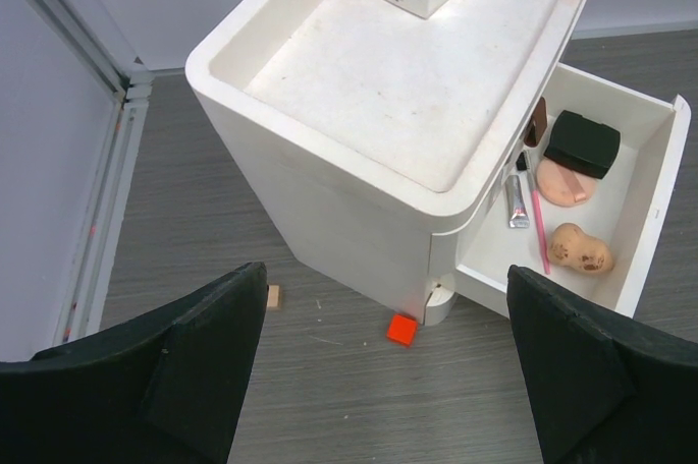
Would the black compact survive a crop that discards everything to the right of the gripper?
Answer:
No.
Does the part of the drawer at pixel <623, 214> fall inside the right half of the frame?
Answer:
Yes.
